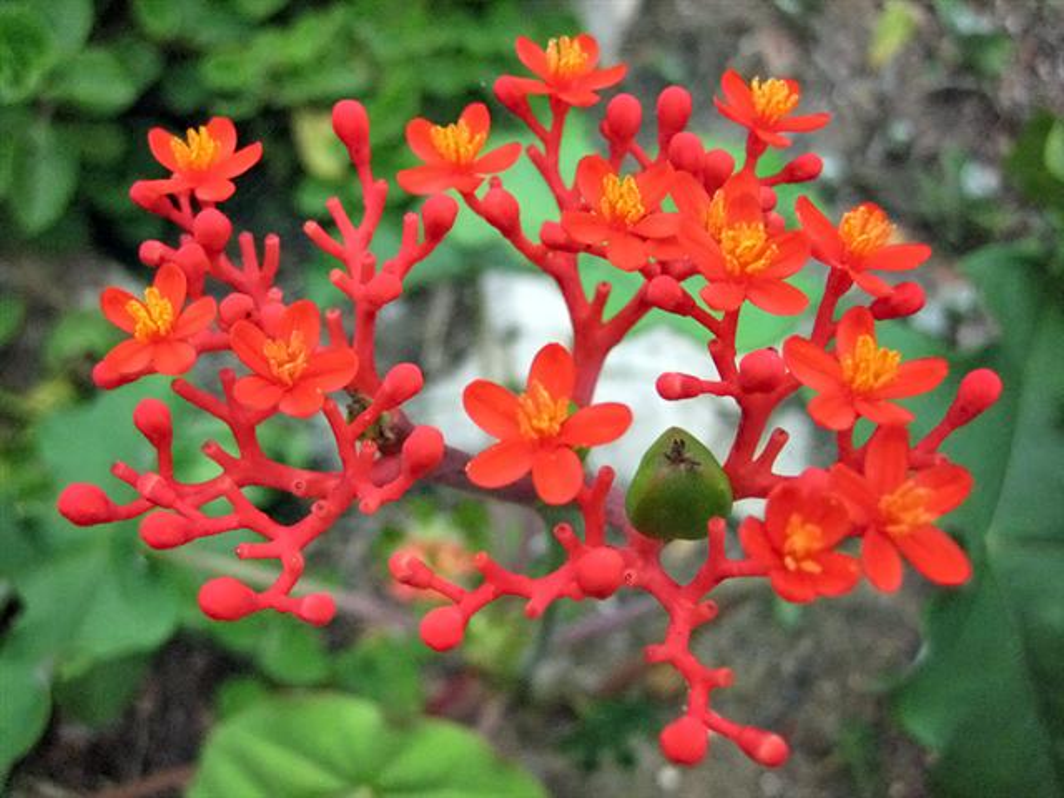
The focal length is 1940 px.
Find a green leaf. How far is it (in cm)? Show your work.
Location: (42, 178)
Opposite edges: (32, 235), (50, 123)
Size in the image = √((50 − 32)² + (235 − 123)²) = 113 px
Real size ≈ 1.7 cm
Distance from the camera = focal length × real size / size in the image = 1940 × 1.7 / 113 = 29.2 cm
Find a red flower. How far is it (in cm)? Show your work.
Location: (539, 429)
Opposite edges: (466, 466), (622, 404)
Size in the image = √((622 − 466)² + (466 − 404)²) = 168 px
Real size ≈ 1.4 cm
Distance from the camera = focal length × real size / size in the image = 1940 × 1.4 / 168 = 16.2 cm
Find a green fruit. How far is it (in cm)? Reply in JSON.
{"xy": [677, 489], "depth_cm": 16.5}
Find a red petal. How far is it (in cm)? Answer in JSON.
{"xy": [596, 424], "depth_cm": 16.7}
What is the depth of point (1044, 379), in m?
0.24
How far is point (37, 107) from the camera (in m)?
0.30
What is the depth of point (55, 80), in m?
0.29
